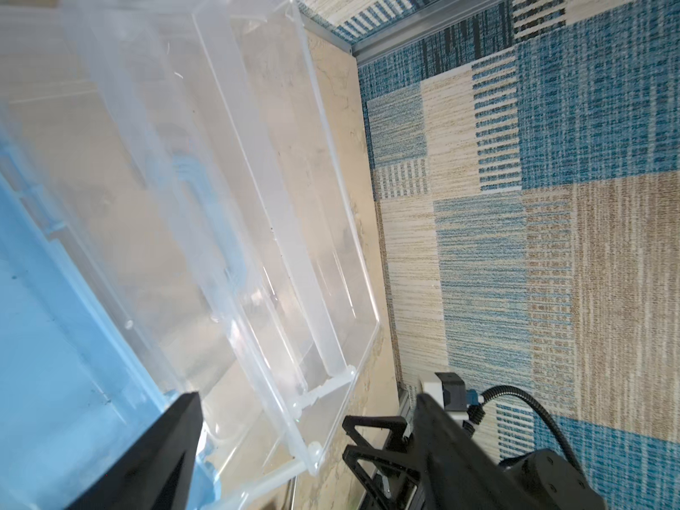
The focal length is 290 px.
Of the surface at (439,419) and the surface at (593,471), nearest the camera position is the surface at (439,419).
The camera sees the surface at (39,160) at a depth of 15 cm.
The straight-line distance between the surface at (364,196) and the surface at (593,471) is 63 cm.
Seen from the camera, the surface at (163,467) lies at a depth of 7 cm.
